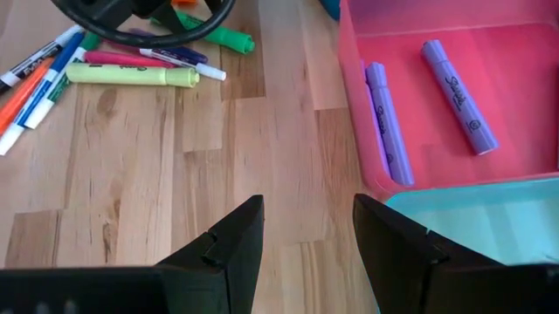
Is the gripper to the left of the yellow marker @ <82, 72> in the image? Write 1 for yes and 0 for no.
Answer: 0
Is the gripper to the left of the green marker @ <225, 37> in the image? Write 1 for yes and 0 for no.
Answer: 0
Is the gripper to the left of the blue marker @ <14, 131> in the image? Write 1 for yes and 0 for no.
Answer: 0
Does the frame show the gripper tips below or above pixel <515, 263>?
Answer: above
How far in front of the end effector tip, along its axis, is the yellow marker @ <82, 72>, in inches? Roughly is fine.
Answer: 7
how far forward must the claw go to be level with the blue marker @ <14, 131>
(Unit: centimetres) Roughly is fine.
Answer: 15
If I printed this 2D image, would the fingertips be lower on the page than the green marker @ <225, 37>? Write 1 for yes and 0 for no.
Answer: 1
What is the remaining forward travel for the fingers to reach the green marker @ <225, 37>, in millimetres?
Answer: 210
